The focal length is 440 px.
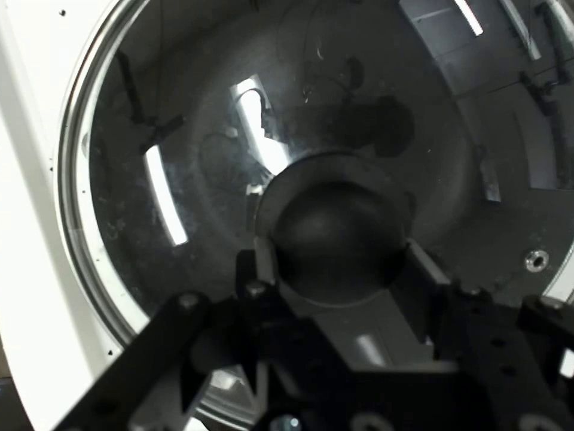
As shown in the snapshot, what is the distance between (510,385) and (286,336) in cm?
4.4

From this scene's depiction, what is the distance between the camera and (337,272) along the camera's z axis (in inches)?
6.14

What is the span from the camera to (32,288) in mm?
377

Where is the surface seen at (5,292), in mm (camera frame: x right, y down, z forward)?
(-257, 70, 381)

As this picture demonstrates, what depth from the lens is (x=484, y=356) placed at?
0.096 metres

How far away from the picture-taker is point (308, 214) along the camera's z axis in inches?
6.12

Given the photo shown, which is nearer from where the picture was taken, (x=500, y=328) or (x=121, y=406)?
(x=121, y=406)

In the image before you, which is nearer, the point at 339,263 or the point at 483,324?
the point at 483,324

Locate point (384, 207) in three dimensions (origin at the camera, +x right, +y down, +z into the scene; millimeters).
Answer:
(34, -3, 157)

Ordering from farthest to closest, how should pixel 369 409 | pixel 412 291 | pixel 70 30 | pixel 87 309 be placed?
pixel 87 309 > pixel 70 30 > pixel 412 291 > pixel 369 409

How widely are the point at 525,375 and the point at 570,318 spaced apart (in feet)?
0.125

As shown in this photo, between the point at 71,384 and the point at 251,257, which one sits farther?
the point at 71,384

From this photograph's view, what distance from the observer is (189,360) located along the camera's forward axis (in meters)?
0.105

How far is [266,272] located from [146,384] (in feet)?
0.188

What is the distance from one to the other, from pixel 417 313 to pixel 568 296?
101 millimetres

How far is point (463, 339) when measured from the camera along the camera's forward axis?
10.2 centimetres

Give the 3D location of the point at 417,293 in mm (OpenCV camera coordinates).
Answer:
(42, 25, 145)

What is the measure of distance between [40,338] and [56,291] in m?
0.071

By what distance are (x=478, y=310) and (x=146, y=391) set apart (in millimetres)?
86

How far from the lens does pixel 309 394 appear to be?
0.083 metres

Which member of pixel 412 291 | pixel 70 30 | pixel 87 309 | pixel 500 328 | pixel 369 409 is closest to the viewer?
pixel 369 409

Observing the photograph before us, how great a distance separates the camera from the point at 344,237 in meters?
0.154

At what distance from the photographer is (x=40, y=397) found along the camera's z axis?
416mm
